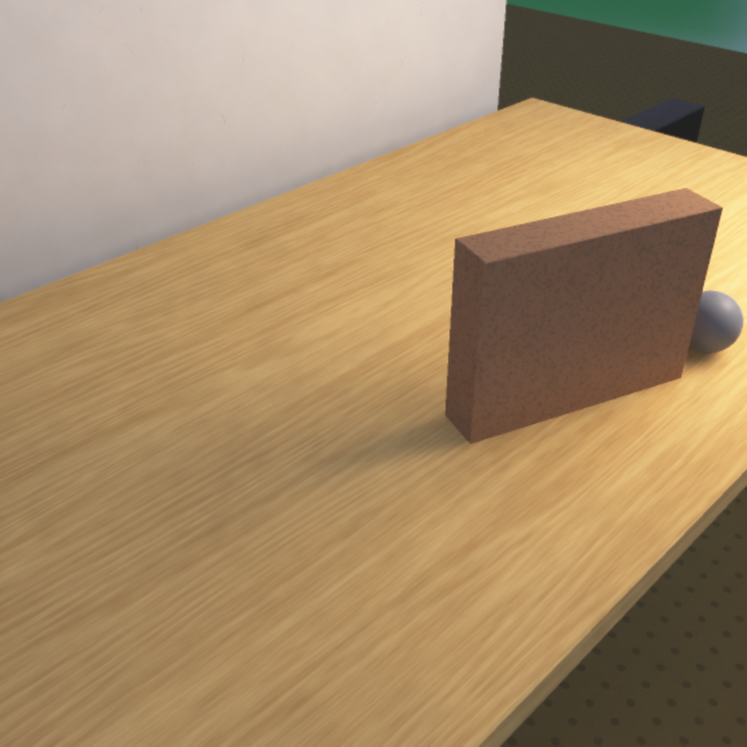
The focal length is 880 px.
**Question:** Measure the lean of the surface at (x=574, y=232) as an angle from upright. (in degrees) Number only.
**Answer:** 90

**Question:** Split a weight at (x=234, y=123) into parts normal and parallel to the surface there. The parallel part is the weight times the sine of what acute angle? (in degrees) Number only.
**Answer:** 90

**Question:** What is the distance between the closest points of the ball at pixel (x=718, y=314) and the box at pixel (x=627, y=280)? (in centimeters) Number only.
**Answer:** 2

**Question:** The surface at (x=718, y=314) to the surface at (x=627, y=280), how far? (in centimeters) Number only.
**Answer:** 14

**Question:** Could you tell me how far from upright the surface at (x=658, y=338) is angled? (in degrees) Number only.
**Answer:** 0

